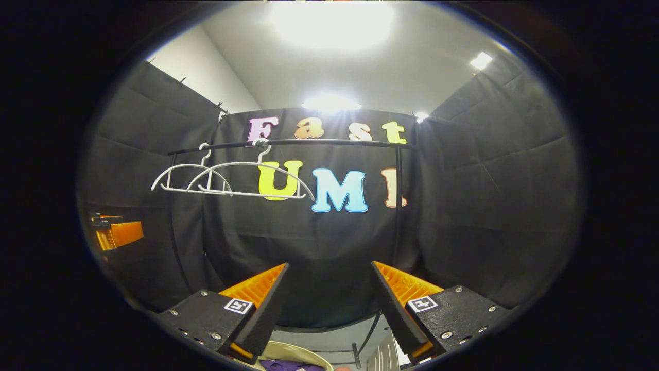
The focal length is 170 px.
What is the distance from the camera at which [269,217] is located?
977mm

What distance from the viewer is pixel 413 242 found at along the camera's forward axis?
97.4 cm

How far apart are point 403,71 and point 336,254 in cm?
259.5

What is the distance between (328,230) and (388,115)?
1160 mm

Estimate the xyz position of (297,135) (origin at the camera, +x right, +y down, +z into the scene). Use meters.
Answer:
(-0.245, -0.449, 1.156)

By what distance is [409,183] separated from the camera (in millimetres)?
1067

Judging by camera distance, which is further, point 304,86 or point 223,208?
point 304,86

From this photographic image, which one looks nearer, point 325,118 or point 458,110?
point 458,110

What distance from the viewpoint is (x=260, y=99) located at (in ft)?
7.77

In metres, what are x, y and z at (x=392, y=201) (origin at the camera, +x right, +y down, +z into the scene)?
(0.402, 0.089, 1.024)

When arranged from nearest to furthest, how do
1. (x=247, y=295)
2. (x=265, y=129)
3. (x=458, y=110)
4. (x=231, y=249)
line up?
(x=247, y=295) < (x=458, y=110) < (x=231, y=249) < (x=265, y=129)

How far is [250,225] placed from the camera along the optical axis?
954 mm

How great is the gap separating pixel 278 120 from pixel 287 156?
395 mm

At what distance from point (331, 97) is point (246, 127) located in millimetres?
1865

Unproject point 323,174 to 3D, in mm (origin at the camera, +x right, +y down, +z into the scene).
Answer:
(-43, -103, 1056)

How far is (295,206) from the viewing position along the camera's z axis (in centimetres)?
100.1

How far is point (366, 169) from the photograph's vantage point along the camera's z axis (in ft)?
3.54

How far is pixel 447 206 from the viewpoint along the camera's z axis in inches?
30.52

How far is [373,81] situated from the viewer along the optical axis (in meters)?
1.93

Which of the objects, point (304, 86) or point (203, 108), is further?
point (304, 86)

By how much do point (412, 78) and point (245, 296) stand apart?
2796 mm

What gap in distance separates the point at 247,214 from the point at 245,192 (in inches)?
6.79

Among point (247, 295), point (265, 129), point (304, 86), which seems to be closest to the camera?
point (247, 295)
